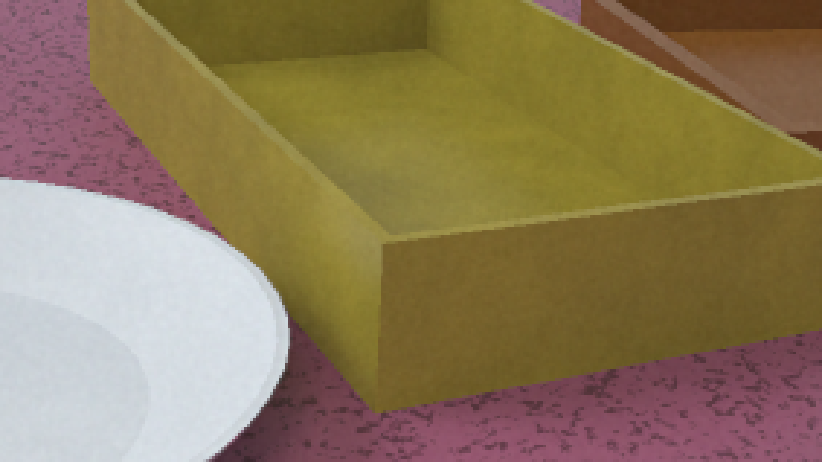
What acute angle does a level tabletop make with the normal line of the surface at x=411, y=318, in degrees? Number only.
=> 0
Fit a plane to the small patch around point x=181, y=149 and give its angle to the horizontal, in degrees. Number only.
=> 90
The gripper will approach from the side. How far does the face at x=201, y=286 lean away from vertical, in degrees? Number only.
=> 56
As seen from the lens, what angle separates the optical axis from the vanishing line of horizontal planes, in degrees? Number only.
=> 23
